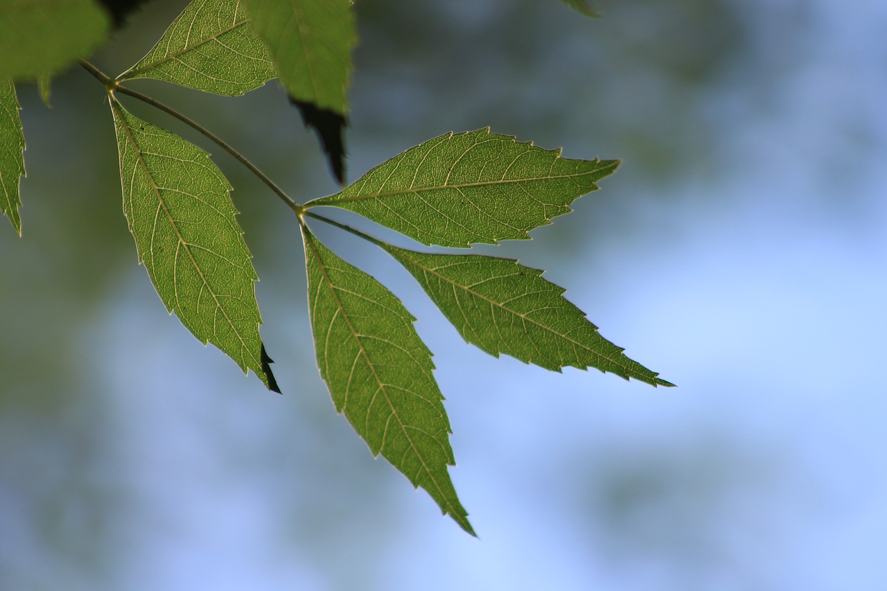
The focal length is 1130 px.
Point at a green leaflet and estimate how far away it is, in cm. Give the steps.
Position in the image: (470, 190)
Endpoints: (305, 206), (614, 168)
Apparent size = sqrt((614 - 305)^2 + (206 - 168)^2) = 311 px
True size ≈ 7.8 cm
Distance from the camera = focal length * true size / apparent size = 1130 * 7.8 / 311 = 28.3 cm
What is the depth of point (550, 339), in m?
0.287
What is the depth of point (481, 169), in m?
0.282
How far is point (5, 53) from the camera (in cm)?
20.2
